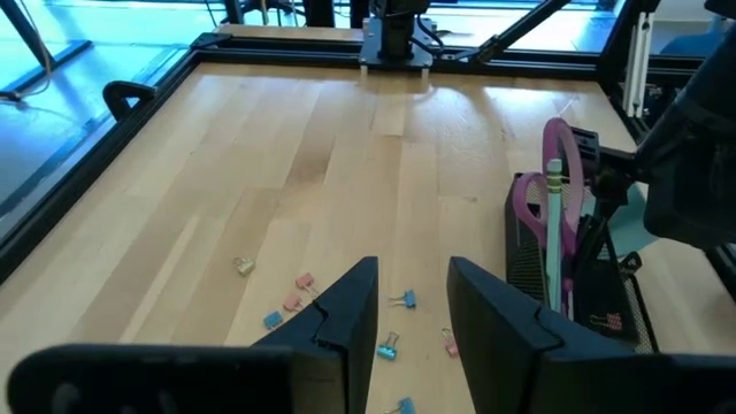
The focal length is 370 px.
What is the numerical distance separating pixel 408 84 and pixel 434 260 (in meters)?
0.360

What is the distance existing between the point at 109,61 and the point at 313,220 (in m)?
2.984

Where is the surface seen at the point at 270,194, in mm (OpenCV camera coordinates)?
(-121, -19, 447)

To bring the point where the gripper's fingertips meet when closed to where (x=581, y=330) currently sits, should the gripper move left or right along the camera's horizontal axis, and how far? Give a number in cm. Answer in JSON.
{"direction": "right", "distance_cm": 2.7}

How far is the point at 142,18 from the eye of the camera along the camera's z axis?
3070 mm

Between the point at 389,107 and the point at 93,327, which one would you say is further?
the point at 389,107

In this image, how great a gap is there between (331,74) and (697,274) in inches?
22.60

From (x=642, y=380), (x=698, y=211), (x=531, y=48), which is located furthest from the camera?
(x=531, y=48)

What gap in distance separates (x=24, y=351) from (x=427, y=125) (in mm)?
506

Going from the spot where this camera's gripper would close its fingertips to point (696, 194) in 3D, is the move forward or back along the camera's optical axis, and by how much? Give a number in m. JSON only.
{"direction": "forward", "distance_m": 0.140}

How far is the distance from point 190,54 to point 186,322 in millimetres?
528

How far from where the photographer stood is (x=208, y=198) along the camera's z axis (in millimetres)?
442

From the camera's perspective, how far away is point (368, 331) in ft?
0.278

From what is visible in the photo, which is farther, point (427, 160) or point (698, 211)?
point (427, 160)

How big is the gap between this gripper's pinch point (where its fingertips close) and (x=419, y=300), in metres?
0.253

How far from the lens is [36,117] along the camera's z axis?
208.8cm

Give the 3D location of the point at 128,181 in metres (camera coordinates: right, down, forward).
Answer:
(-0.304, -0.037, 0.461)

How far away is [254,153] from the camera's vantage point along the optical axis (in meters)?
0.500

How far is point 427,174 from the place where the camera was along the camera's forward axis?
1.561 feet

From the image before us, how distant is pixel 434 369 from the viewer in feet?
1.008

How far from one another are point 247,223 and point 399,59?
1.294 ft

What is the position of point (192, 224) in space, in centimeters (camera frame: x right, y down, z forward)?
(-19.9, 1.6, 41.3)

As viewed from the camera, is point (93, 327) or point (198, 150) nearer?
point (93, 327)

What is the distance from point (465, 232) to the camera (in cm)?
40.9

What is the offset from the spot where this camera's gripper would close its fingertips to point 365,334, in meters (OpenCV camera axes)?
(-0.011, 0.008, -0.029)

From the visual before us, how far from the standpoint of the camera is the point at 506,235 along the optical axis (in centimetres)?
39.9

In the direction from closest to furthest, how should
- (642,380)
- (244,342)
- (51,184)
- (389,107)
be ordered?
(642,380) → (244,342) → (51,184) → (389,107)
